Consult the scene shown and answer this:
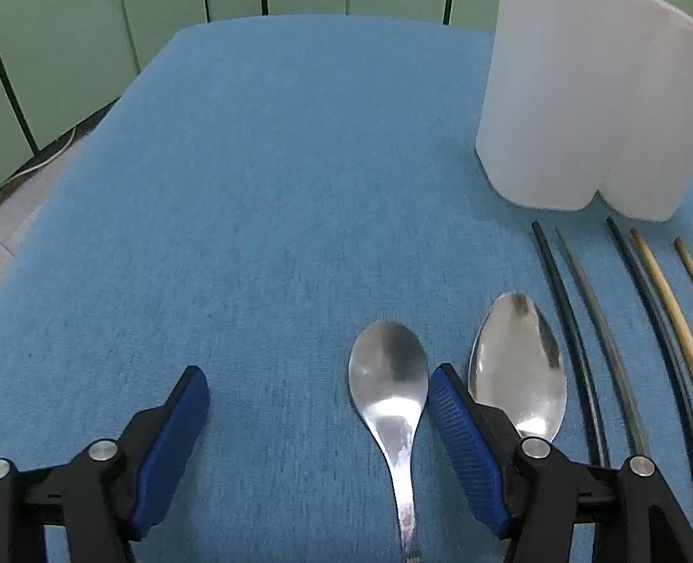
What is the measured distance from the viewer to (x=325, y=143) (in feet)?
0.670

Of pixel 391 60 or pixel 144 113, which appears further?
pixel 391 60

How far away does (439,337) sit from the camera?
139 mm

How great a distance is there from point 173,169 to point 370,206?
4.12 inches

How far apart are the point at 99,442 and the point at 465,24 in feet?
5.919

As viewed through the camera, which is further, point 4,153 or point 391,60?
point 4,153

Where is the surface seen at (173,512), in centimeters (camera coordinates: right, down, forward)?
(-5.0, 7.0, 9.6)

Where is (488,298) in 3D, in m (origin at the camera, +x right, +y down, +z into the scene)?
(0.056, 0.007, 0.150)

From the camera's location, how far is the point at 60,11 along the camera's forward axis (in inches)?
29.44

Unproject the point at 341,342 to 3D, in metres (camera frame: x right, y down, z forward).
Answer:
(-0.002, 0.021, 0.135)

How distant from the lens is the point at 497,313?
128 millimetres

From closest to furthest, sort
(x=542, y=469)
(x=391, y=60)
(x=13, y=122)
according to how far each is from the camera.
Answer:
(x=542, y=469)
(x=391, y=60)
(x=13, y=122)

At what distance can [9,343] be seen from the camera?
0.121 m

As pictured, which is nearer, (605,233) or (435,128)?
(605,233)

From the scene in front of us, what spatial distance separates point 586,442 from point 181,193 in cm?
20.3

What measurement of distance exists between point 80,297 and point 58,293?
0.013m

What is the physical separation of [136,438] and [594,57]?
19.8cm

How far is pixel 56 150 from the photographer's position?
102.0 cm

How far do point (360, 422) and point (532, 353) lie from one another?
60 mm

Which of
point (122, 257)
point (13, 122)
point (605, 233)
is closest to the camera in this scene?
point (122, 257)

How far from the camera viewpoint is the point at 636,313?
14.9 cm

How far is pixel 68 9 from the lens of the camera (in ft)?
2.517

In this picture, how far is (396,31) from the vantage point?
0.331 meters
